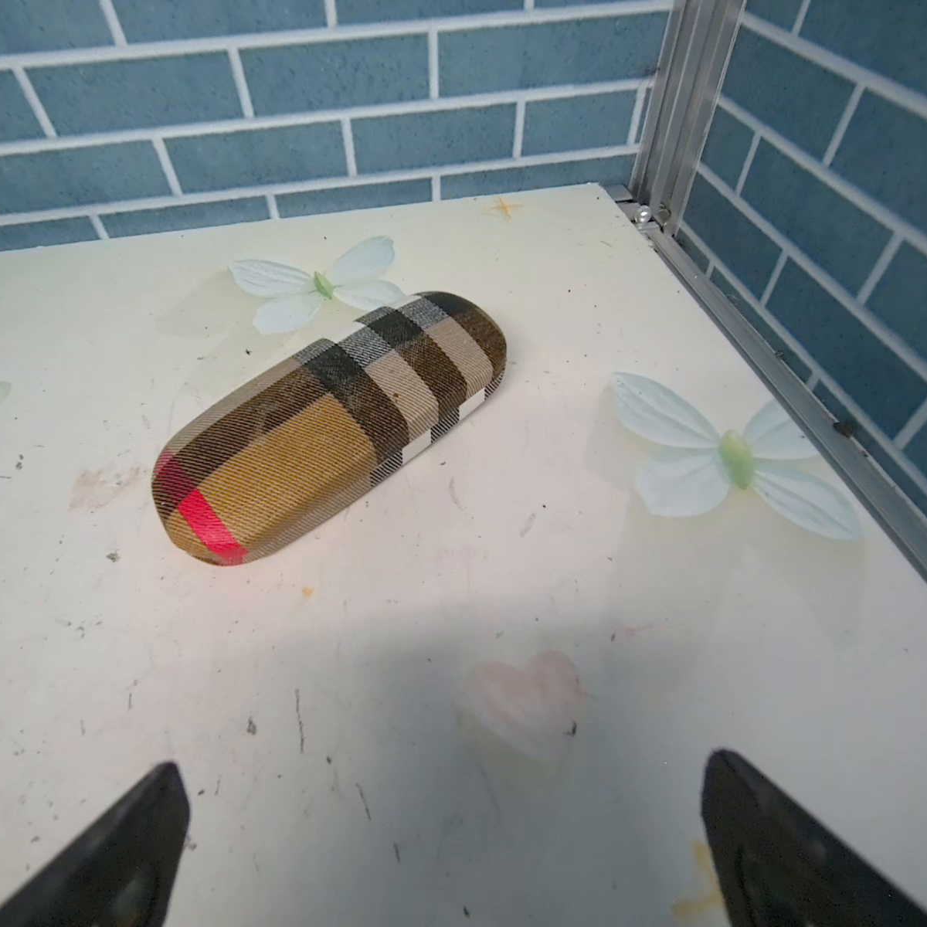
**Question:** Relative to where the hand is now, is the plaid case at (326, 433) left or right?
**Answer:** It's left for the plaid case at (326, 433).

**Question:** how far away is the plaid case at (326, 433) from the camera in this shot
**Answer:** I'd say 198 mm.

